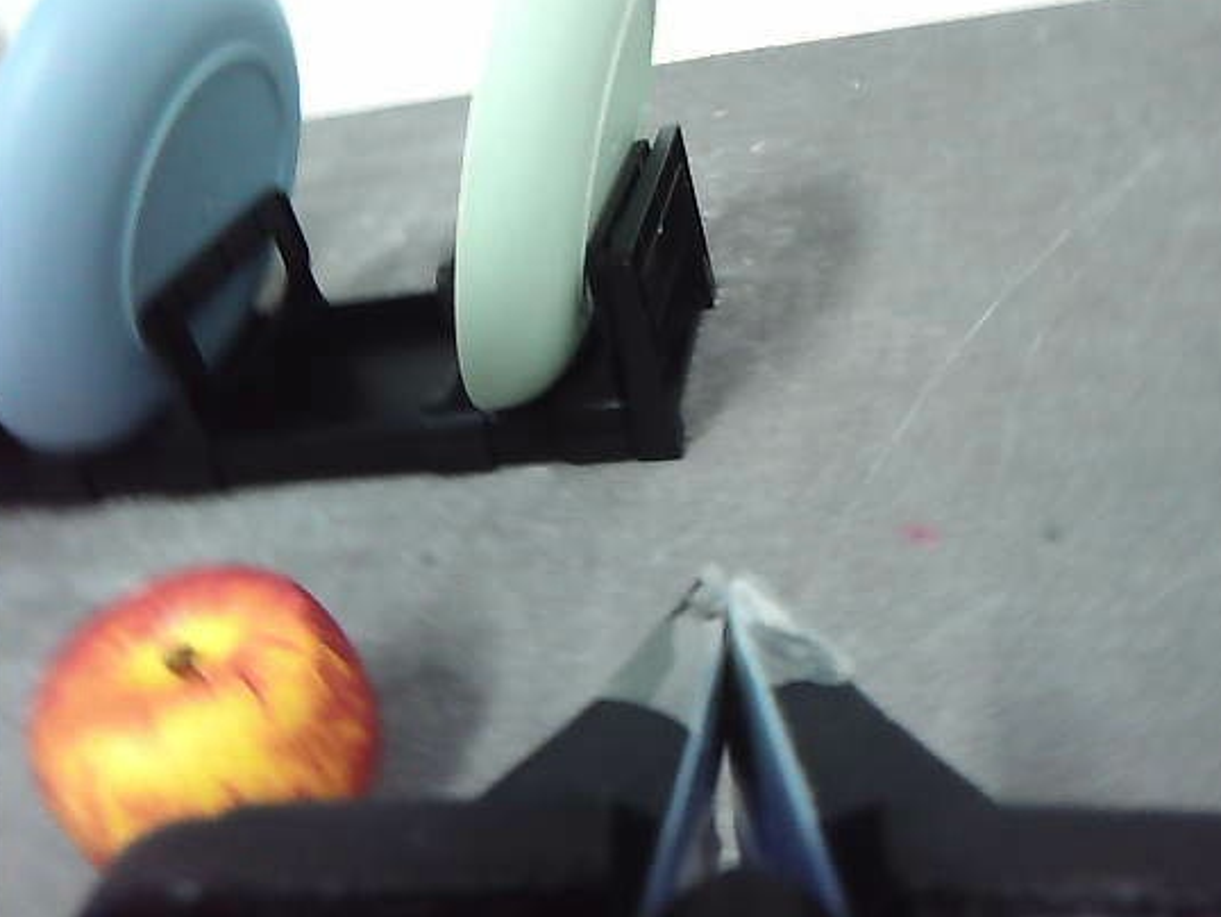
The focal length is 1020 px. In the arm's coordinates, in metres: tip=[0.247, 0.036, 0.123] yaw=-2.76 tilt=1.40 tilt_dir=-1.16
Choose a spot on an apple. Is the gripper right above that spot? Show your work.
Apple: pixel (205, 709)
Where the gripper would land: below the picture
Gap right in the picture: about -0.119 m
Gap up in the picture: about 0.049 m
Picture right, in the arm's axes = (cos(yaw), sin(yaw)) = (cos(-2.76), sin(-2.76)) = (-0.928, -0.372)
Picture up, in the arm's axes = (-sin(yaw), cos(yaw)) = (0.372, -0.928)
Move = gap right * picture right + gap up * picture up = -0.119 * (-0.928, -0.372) + 0.049 * (0.372, -0.928) = (0.129, -0.001) m
Target = tip + move = (0.247, 0.036) + (0.129, -0.001) = (0.376, 0.035) m
Distance to move = sqrt(0.129^2 + (-0.001)^2) = 0.129 m
Lined up (within 0.02 m)? 0.129 >= 0.02, so no
